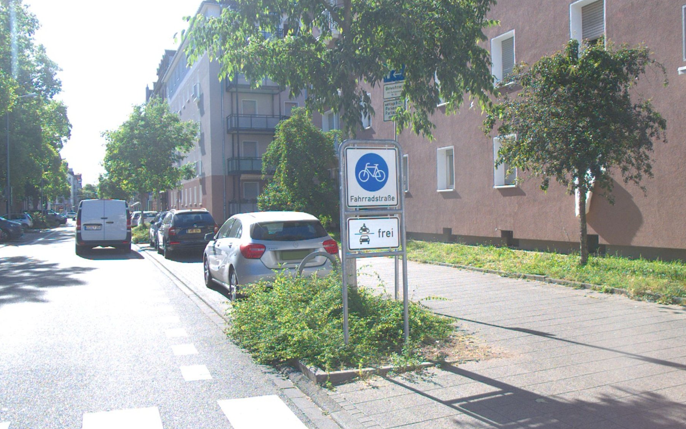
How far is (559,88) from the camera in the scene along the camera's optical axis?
11.2 meters

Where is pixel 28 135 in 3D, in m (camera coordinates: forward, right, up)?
(55.94, -28.19, 6.78)

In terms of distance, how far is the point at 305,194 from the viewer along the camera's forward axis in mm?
26029

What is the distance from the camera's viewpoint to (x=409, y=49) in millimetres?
7752

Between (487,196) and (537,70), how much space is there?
8.17 m

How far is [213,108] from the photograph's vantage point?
4327 centimetres

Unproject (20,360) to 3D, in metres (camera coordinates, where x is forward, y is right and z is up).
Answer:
(6.38, -3.29, -1.42)

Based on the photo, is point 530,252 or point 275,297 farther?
point 530,252

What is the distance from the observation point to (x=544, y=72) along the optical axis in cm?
1143

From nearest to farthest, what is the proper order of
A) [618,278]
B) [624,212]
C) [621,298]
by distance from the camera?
[621,298]
[618,278]
[624,212]

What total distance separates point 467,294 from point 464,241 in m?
10.2

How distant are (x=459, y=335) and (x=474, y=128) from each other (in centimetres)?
1289

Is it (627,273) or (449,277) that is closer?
(627,273)

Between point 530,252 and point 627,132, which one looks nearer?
point 627,132

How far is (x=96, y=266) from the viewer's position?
17138 millimetres

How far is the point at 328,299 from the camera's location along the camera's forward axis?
23.8 feet

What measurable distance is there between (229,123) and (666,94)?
113 feet

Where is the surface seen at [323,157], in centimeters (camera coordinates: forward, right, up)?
(2584, -83, 226)

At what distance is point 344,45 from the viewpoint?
6.91 meters

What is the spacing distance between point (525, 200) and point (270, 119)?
93.7 feet

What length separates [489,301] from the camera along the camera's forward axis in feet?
30.9

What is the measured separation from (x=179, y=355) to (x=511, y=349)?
3.55 m

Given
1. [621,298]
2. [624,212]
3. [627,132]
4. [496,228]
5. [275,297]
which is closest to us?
[275,297]
